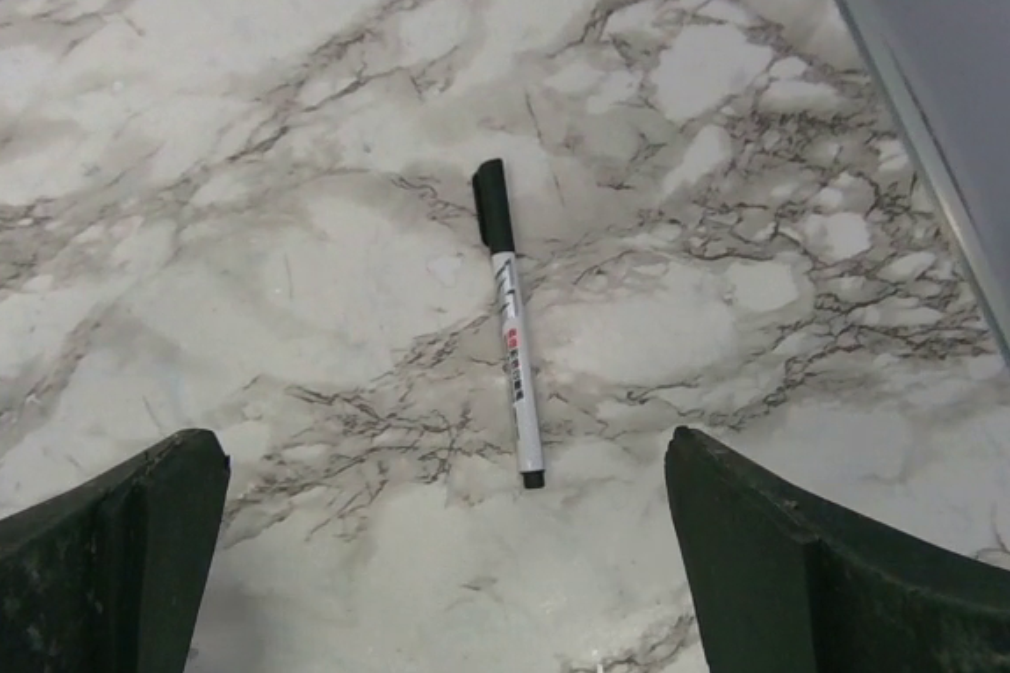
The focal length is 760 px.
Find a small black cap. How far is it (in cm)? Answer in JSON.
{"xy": [489, 183], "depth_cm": 32.9}
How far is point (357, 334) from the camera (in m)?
0.331
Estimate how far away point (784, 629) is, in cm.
9.4
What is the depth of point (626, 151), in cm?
34.1
